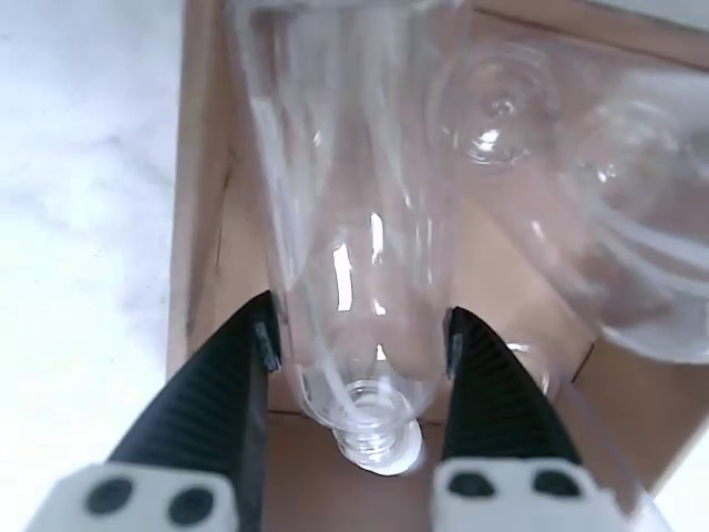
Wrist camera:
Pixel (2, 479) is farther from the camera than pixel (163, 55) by 2.3in.
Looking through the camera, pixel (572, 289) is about 7.4in away.
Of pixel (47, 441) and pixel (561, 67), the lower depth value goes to pixel (561, 67).
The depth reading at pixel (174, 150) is 5.9in.
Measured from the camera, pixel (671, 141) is 6.5in away.
